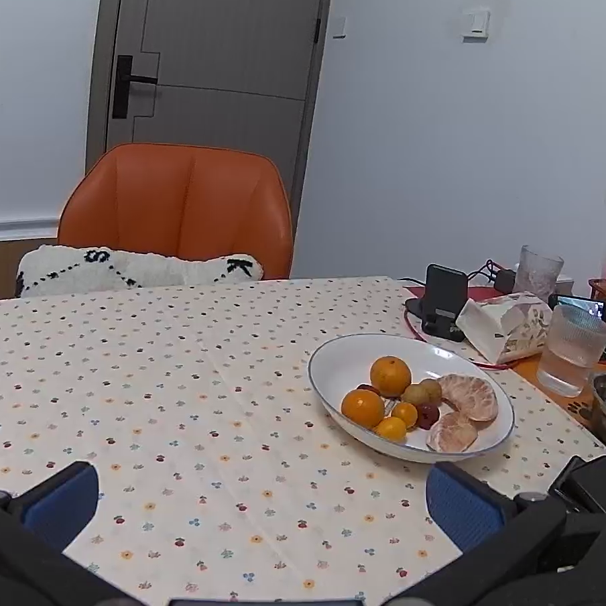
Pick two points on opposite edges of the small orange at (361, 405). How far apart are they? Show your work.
Actual span ≈ 3.8 cm
Endpoints: (345, 397), (383, 416)
Span in the image = sqrt((383 - 345)^2 + (416 - 397)^2) = 42 px
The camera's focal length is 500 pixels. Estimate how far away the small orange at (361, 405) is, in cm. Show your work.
Depth = focal length * actual span / span in the image = 500 * 3.8 / 42 = 45.2 cm
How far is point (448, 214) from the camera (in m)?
1.329
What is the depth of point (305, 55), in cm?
177.6
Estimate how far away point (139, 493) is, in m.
0.353
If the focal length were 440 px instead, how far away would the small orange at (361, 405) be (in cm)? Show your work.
Depth = focal length * actual span / span in the image = 440 * 3.8 / 42 = 39.8 cm
